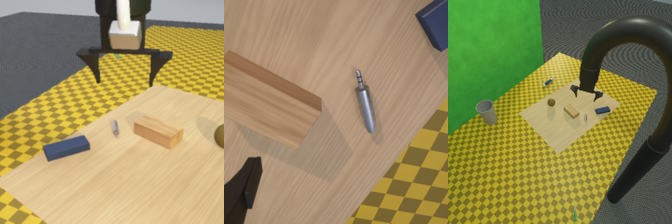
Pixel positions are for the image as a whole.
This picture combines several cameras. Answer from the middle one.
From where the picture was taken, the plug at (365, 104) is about 0.188 metres away.
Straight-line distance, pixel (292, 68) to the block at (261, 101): 0.034 metres.
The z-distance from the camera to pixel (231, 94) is 0.161 metres.
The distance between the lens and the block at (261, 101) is 0.164 metres.
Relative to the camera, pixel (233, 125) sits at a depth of 0.199 metres.
